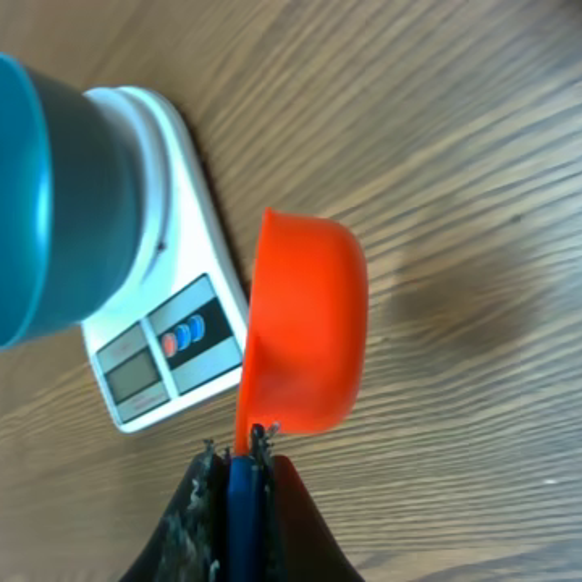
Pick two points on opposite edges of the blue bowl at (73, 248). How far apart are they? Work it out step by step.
Actual size: about 13.1 cm
Opposite edges: (42, 76), (42, 333)
Apparent size = 333 - 76 = 257 px
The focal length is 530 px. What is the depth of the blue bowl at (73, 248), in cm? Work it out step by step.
Depth = focal length * actual size / apparent size = 530 * 13.1 / 257 = 27.0 cm
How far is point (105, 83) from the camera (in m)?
0.402
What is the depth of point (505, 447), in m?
0.206
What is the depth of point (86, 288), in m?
0.282
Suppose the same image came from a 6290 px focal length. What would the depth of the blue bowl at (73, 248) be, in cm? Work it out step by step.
Depth = focal length * actual size / apparent size = 6290 * 13.1 / 257 = 320.6 cm
